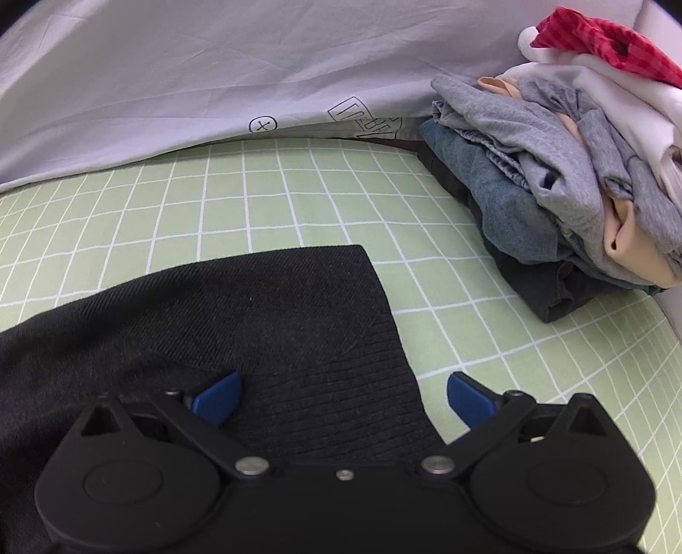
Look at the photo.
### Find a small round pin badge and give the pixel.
I can't tell, because I don't see any small round pin badge.

### Give me the depth of the pale grey printed cloth at (x=212, y=72). Roughly is fine.
0.26 m

### distance camera the point at (x=596, y=309)
Roughly is fine.
0.26 m

### Report the point-to-point distance between the point at (x=91, y=162) and the point at (x=163, y=151). Roughly is fine.
0.10 m

